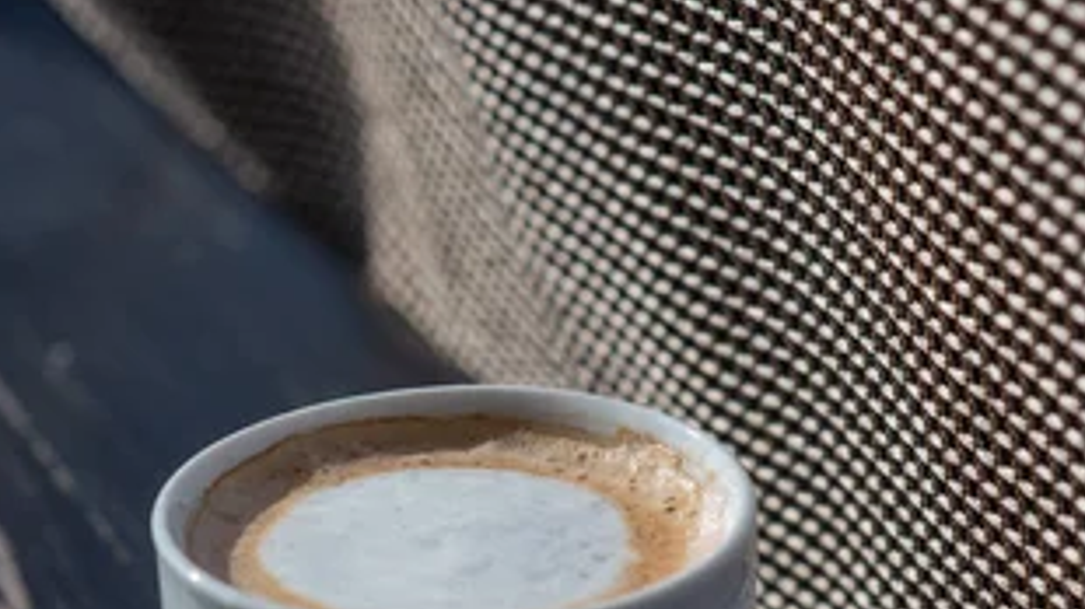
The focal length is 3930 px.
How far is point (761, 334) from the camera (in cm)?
65.7
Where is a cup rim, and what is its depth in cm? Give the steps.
Pixel: (439, 404)
Opposite edges: (152, 523), (747, 488)
Span in the image = sqrt((747 - 152)**2 + (523 - 488)**2) = 596 px
Actual span ~ 9.2 cm
Distance from the camera = focal length * actual span / span in the image = 3930 * 9.2 / 596 = 60.7 cm
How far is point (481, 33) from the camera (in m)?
0.703
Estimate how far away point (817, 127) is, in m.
0.612
